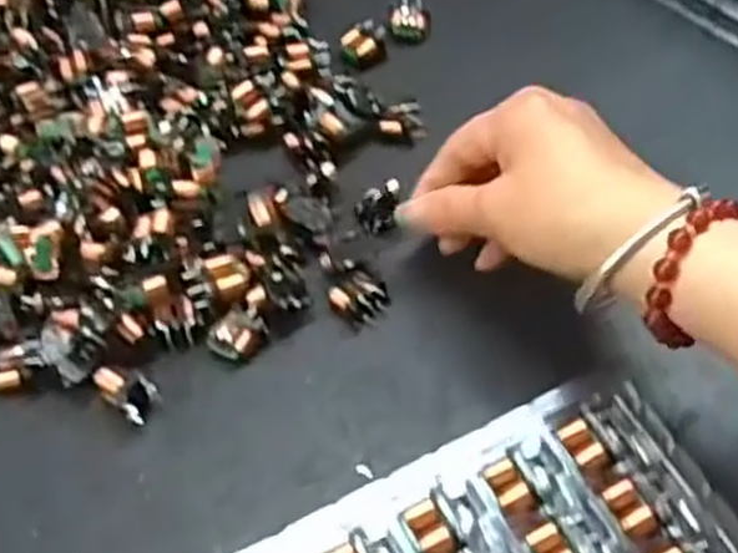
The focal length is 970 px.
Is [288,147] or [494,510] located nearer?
[494,510]

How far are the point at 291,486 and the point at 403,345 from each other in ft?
0.248

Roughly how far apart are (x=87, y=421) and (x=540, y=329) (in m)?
0.189

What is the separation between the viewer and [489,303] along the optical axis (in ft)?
1.378

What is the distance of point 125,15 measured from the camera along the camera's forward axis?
1.602 feet

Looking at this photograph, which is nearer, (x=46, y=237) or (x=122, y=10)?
(x=46, y=237)

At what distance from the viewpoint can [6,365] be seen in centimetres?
39.5

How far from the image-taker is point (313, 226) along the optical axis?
0.426 metres

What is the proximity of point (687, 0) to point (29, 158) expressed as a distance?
1.173 feet

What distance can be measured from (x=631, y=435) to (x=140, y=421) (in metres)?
0.187

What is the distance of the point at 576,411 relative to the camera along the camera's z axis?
13.97 inches

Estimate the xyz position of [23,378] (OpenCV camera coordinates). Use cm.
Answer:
(-13.7, 4.0, 39.1)

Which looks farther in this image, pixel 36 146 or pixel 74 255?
pixel 36 146

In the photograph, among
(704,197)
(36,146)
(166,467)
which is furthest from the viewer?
(36,146)

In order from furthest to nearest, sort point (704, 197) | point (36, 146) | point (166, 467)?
point (36, 146) > point (166, 467) > point (704, 197)

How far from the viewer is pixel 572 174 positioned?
0.347m

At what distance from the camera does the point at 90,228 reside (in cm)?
40.8

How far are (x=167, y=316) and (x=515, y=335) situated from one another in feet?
0.477

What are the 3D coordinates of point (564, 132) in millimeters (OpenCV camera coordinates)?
(72, -53, 354)

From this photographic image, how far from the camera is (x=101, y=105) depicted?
0.454 metres

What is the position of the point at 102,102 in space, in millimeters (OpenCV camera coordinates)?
(-123, -81, 456)

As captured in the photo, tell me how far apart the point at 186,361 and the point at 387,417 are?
86 millimetres

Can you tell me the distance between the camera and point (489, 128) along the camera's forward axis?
0.370 m
